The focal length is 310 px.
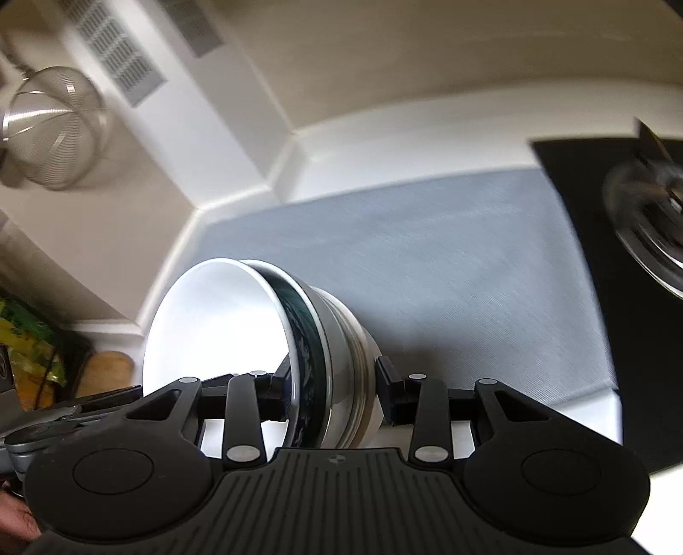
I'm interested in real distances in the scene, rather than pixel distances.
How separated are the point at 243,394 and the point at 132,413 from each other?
0.032 m

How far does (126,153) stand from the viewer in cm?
36.6

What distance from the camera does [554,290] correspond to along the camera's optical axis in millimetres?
225

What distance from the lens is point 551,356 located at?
0.199 metres

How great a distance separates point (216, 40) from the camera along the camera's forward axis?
333 millimetres

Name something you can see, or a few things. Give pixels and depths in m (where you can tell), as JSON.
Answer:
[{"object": "grey mat", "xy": [427, 265], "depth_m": 0.306}, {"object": "black gas hob", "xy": [618, 278]}]

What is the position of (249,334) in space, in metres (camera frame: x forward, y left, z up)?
(0.164, 0.045, -0.026)

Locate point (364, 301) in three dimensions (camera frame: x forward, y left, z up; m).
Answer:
(0.313, -0.031, -0.016)

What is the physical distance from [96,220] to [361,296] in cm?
35.3

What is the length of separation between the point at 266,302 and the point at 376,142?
0.425m

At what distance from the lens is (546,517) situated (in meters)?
0.032

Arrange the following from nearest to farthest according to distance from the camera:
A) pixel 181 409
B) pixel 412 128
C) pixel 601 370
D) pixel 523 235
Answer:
pixel 181 409 < pixel 601 370 < pixel 523 235 < pixel 412 128

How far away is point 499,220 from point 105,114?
51.1 centimetres

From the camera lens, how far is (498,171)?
331 mm

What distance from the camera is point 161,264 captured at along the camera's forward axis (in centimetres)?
43.0

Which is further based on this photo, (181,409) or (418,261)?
(418,261)

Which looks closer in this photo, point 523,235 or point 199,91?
point 523,235

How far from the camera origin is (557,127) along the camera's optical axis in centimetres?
34.3
